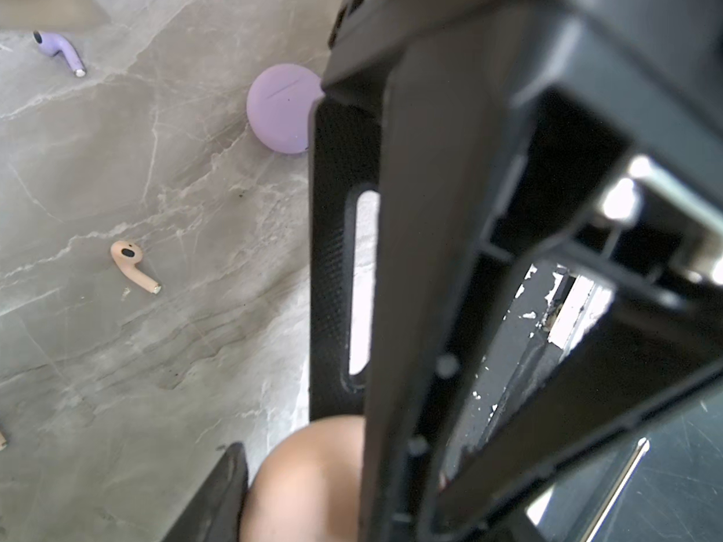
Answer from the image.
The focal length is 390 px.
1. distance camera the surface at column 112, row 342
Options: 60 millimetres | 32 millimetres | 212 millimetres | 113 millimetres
212 millimetres
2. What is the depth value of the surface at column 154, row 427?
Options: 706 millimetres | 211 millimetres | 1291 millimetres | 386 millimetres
211 millimetres
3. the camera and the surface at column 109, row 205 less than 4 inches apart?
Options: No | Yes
No
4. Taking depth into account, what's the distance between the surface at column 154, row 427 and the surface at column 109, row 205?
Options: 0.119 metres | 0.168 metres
0.119 metres
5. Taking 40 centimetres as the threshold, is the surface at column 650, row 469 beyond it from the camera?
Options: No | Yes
No
